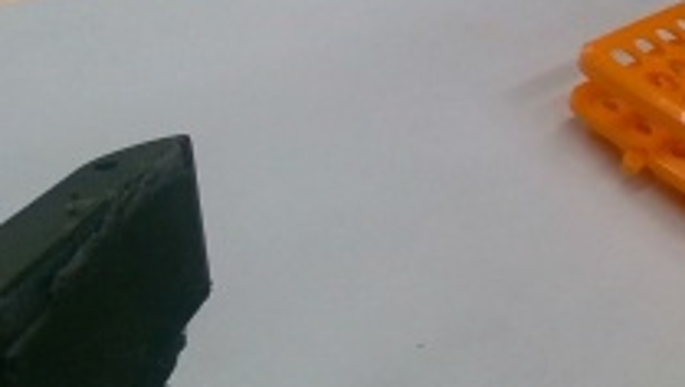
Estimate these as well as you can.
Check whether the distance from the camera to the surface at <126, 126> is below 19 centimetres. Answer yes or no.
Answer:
No.
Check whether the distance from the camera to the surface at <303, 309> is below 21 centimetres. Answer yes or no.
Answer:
No.
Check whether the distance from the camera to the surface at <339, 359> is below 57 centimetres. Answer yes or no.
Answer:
Yes.
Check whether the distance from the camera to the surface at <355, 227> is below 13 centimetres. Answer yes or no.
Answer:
No.
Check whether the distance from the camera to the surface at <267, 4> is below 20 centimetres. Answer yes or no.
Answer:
No.
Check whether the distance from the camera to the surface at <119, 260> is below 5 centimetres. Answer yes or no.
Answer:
No.
